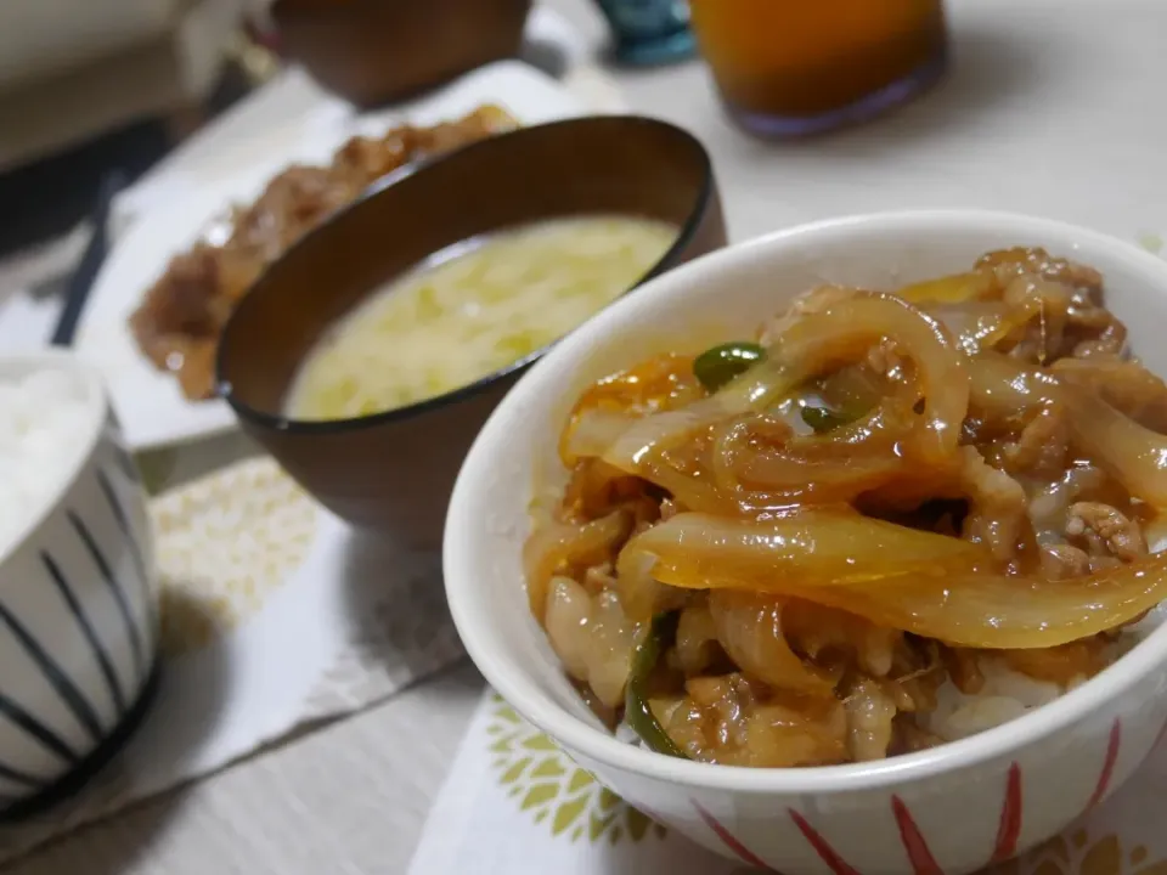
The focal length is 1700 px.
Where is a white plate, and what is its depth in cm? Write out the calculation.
Pixel: (236, 181)
Endpoints: (83, 356), (513, 61)
Apparent span = √((513 - 83)² + (356 - 61)²) = 521 px
True span ≈ 16.2 cm
Distance = focal length · true span / apparent span = 1700 · 16.2 / 521 = 52.9 cm
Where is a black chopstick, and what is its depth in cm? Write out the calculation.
Pixel: (88, 263)
Endpoints: (61, 345), (118, 170)
Apparent span = √((118 - 61)² + (345 - 170)²) = 184 px
True span ≈ 6.0 cm
Distance = focal length · true span / apparent span = 1700 · 6.0 / 184 = 55.4 cm
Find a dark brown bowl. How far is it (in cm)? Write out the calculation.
Pixel: (396, 241)
Endpoints: (269, 449), (652, 120)
Apparent span = √((652 - 269)² + (449 - 120)²) = 505 px
True span ≈ 11.6 cm
Distance = focal length · true span / apparent span = 1700 · 11.6 / 505 = 39.0 cm
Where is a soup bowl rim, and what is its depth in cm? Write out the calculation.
Pixel: (500, 373)
Endpoints: (223, 399), (700, 144)
Apparent span = √((700 - 223)² + (399 - 144)²) = 541 px
True span ≈ 10.9 cm
Distance = focal length · true span / apparent span = 1700 · 10.9 / 541 = 34.3 cm
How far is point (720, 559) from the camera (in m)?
0.261
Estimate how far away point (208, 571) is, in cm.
40.6
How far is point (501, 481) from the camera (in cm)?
29.8
